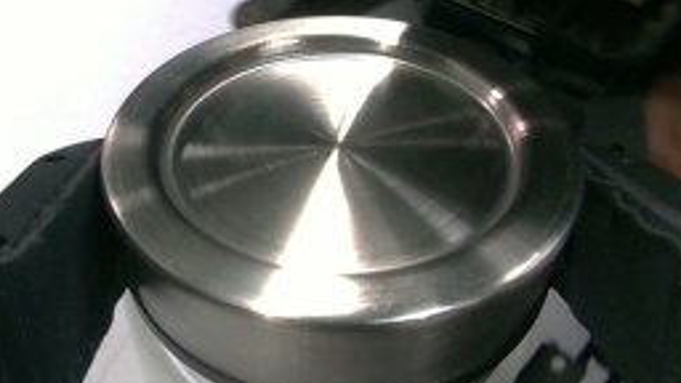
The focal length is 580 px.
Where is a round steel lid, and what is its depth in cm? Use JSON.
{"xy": [341, 160], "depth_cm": 9.5}
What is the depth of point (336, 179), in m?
0.092
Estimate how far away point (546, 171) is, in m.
0.090
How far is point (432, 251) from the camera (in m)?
0.083
